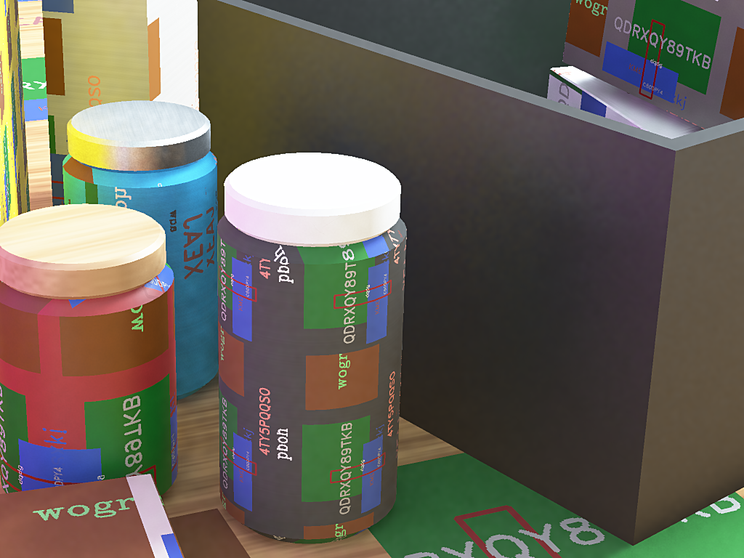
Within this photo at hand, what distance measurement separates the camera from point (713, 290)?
0.636 metres

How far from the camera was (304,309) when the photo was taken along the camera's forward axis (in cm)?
60.3

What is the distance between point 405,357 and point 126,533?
0.183 metres

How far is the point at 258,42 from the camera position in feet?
2.511

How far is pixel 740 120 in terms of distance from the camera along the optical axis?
62.6 cm

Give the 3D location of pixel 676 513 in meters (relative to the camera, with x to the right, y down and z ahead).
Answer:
(0.127, 0.098, 0.670)

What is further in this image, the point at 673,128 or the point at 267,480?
the point at 673,128

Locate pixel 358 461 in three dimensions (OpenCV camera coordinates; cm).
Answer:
(-0.5, 7.2, 63.6)

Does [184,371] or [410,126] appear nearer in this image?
[410,126]

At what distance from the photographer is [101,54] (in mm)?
843

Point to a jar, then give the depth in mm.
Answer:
(309,345), 609 mm

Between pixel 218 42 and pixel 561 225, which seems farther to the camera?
pixel 218 42

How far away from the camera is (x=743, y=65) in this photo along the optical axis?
0.779 m

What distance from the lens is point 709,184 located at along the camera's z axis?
0.610 metres

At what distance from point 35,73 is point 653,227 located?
0.762 m

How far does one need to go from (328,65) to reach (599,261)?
17.3cm

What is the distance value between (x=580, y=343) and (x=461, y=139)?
0.327 feet

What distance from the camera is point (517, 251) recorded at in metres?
0.665
